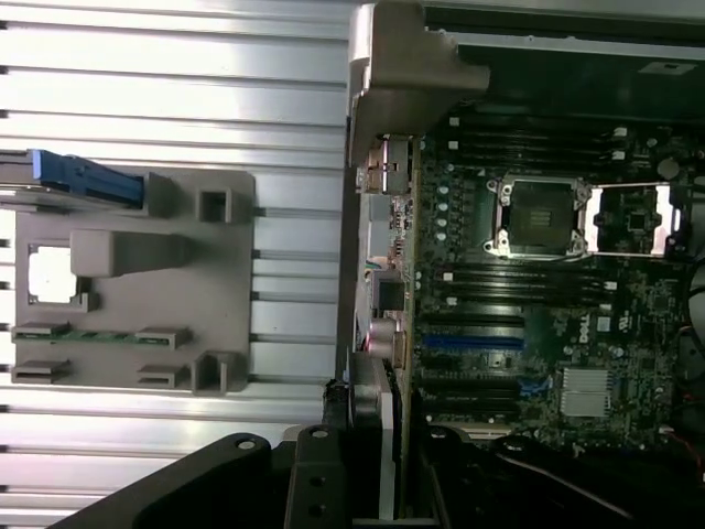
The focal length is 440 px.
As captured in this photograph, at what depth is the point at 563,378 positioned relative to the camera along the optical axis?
0.398 metres

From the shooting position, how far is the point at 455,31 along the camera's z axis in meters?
0.237

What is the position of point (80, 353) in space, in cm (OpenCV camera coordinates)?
(-25.4, 7.8, 40.3)

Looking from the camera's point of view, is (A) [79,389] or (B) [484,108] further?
(A) [79,389]

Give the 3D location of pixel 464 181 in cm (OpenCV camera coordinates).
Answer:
(10.0, -7.8, 38.4)

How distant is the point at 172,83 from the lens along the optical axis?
399 mm

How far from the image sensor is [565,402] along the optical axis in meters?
0.396

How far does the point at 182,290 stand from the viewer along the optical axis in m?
0.404

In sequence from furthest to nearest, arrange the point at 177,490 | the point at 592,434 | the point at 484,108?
the point at 592,434 > the point at 484,108 > the point at 177,490

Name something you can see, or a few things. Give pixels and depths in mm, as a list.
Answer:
- gpu [383, 435]: 113 mm

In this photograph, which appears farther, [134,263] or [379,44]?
[134,263]

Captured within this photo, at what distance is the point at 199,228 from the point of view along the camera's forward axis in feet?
1.316

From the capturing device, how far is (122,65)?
1.305ft

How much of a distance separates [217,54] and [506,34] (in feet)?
0.894

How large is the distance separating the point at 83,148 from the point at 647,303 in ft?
1.788

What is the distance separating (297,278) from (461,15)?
10.02 inches

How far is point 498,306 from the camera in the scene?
395 millimetres

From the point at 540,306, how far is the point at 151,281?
0.360 metres
